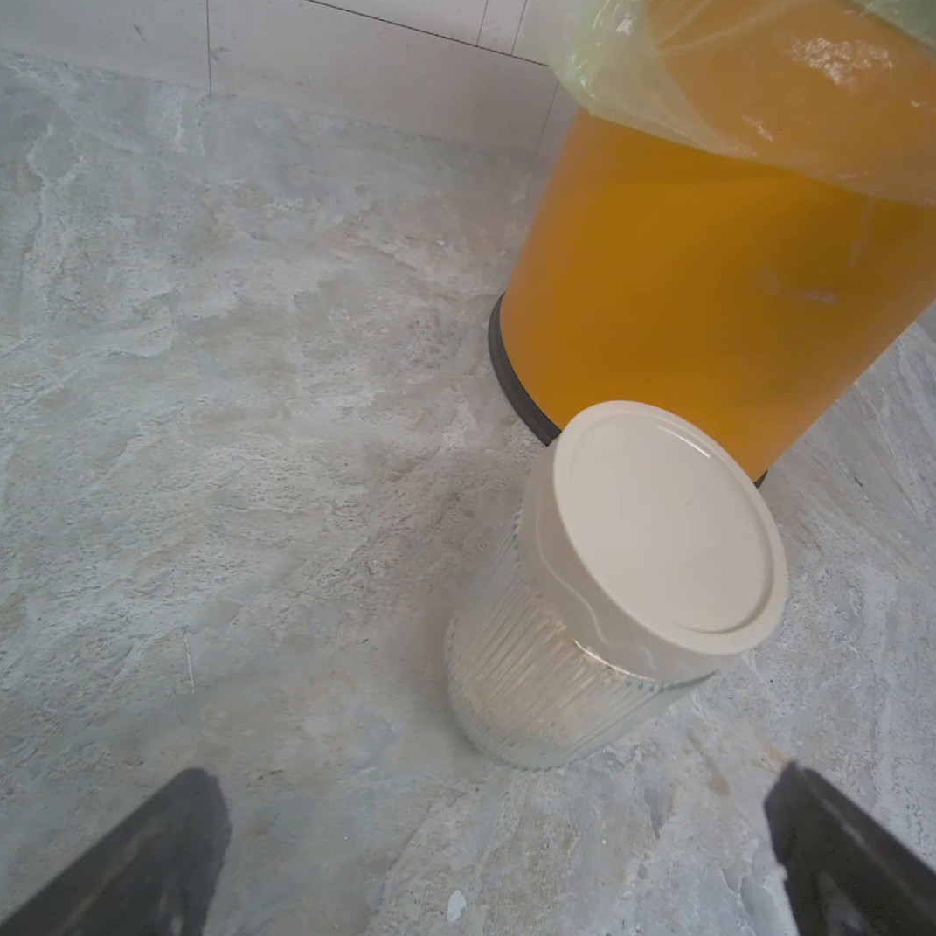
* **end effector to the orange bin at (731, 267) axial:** 8.8 inches
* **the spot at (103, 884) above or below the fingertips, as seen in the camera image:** below
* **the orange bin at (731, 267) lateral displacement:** 4.3 inches right
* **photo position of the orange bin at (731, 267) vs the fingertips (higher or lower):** higher
